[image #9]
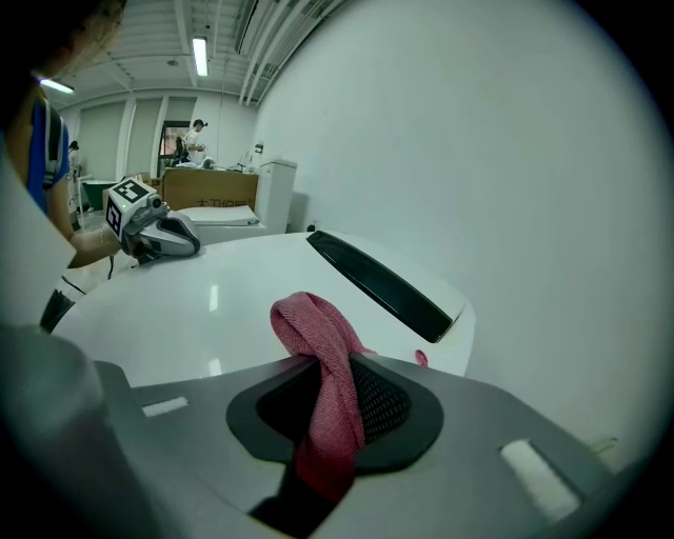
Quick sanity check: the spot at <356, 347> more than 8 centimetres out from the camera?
yes
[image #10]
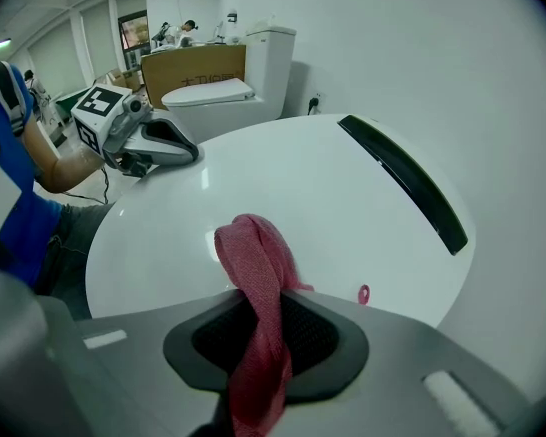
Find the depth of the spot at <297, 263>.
13.2 centimetres
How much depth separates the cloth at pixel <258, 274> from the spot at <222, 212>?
5.9 centimetres
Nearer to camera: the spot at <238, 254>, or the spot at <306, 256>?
the spot at <238, 254>
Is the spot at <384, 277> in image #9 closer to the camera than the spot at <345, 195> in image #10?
no
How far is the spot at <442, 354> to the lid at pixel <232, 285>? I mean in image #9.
24.9 centimetres
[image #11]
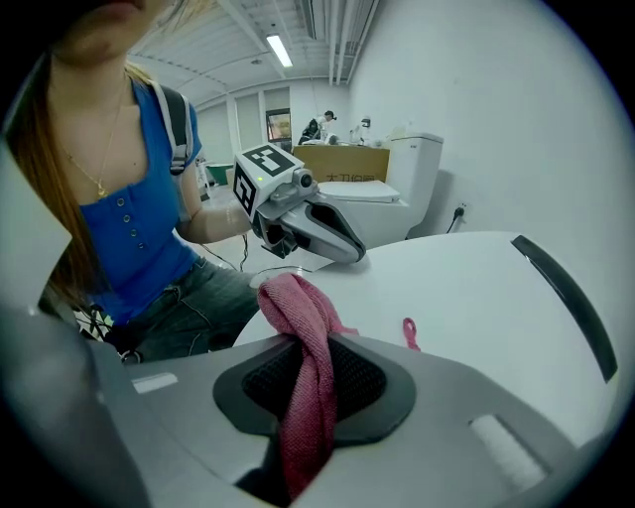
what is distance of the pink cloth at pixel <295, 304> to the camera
10.2 centimetres
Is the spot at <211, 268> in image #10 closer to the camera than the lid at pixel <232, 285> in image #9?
yes
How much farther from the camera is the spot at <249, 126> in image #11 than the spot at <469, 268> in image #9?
324.4 centimetres
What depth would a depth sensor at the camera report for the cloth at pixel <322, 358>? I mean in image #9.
8.9 centimetres
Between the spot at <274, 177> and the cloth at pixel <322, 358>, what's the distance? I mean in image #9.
78.9 centimetres
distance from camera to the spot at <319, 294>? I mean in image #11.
11.6 centimetres
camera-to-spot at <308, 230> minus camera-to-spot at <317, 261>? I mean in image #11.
-77.5 centimetres
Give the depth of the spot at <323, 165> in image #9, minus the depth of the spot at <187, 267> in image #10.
56.6 centimetres
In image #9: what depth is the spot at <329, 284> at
20.9 centimetres
